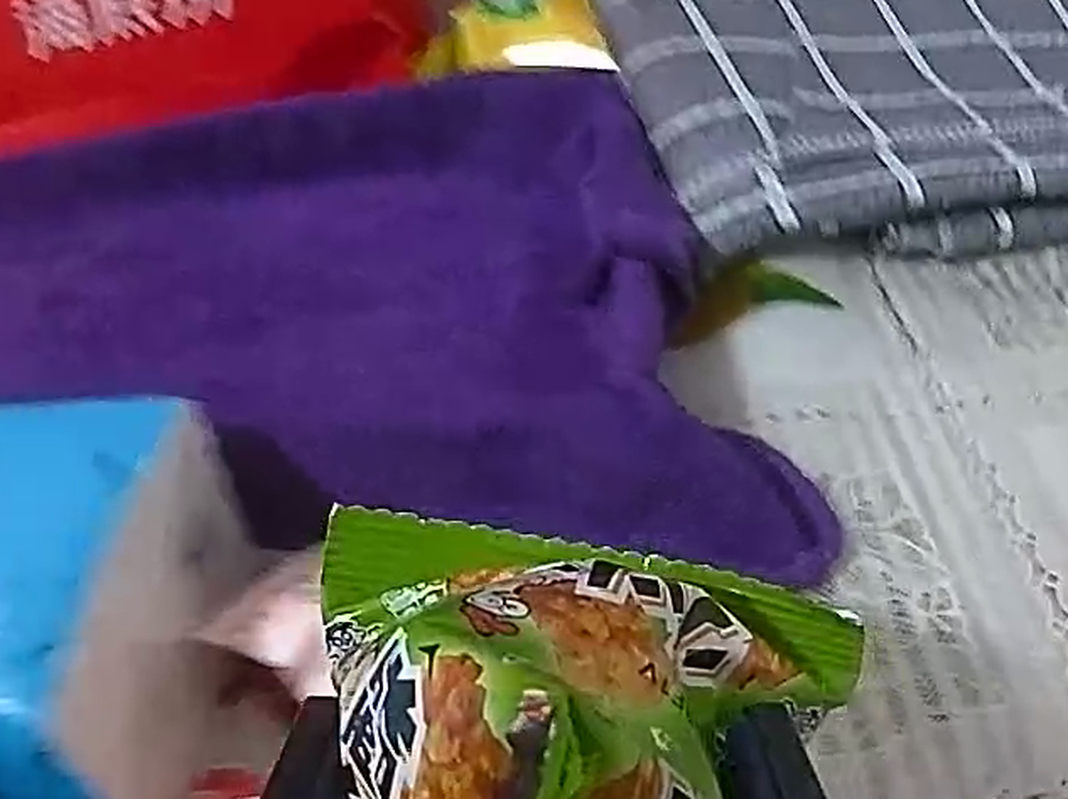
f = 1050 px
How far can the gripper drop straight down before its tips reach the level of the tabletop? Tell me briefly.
The drop is 65mm.

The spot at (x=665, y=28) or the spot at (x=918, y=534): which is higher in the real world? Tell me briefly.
It's the spot at (x=665, y=28).

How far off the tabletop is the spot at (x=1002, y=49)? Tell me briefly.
It's 41mm up.

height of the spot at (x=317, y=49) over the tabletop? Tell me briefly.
It's 53mm up.

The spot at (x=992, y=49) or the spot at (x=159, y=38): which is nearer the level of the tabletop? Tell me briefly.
It's the spot at (x=992, y=49).

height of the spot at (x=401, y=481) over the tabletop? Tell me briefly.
Its height is 20mm.

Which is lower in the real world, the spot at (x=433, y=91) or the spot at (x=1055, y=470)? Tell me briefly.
It's the spot at (x=1055, y=470).

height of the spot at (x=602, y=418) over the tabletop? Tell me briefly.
It's 34mm up.

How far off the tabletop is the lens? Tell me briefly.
The camera is at 179mm.

